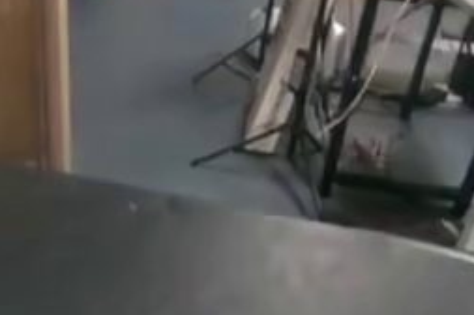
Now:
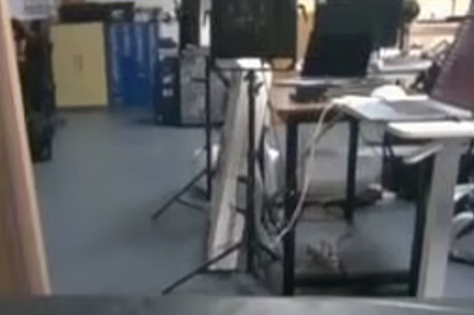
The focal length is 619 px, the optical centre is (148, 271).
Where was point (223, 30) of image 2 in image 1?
out of view
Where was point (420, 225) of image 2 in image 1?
out of view
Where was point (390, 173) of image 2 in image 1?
[462, 74]
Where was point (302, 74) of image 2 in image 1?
out of view
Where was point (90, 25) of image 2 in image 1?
out of view
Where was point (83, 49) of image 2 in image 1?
out of view
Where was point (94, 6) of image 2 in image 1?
out of view
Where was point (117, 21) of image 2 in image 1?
out of view
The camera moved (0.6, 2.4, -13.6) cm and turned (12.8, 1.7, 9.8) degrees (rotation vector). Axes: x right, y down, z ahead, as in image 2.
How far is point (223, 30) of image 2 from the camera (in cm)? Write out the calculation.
Same point in image 1: out of view, so can't triangulate
Depth by eye ~ 213.9 cm
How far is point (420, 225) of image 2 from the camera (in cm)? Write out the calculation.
Same point in image 1: out of view, so can't triangulate
Depth by eye ~ 226.0 cm
